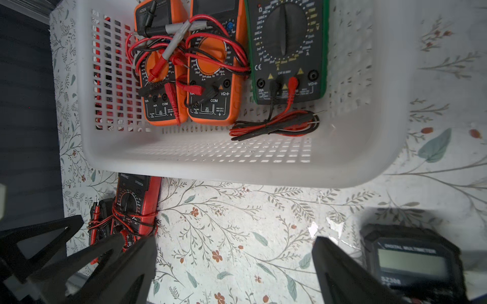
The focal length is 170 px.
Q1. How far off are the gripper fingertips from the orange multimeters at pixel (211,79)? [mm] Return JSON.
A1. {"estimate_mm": 190}

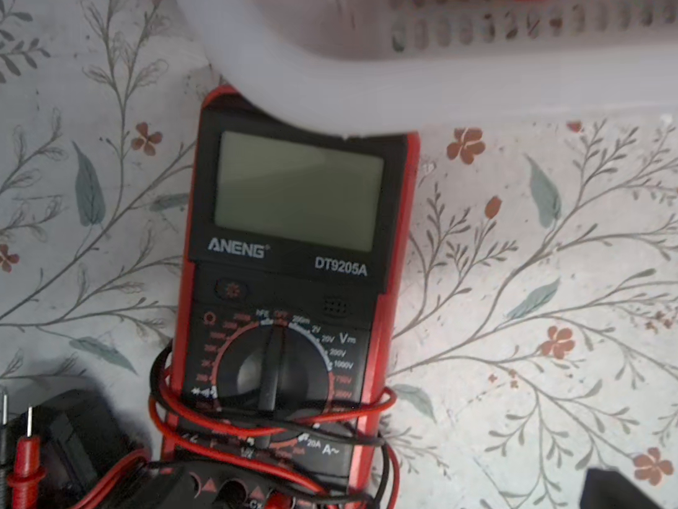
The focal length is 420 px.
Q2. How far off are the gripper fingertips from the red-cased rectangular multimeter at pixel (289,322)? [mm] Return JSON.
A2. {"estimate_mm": 82}

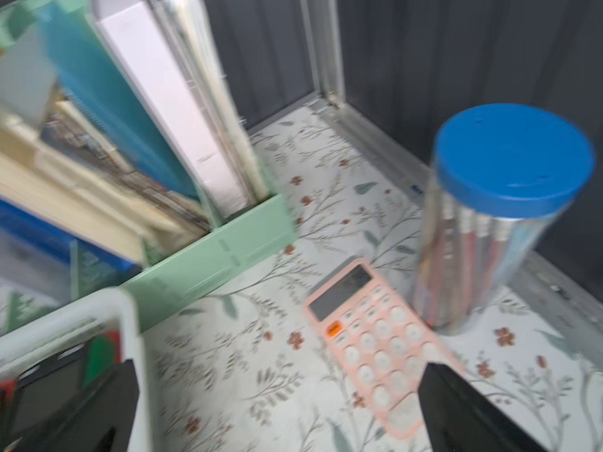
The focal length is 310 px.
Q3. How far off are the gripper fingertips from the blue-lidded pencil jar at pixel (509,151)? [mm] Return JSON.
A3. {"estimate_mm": 158}

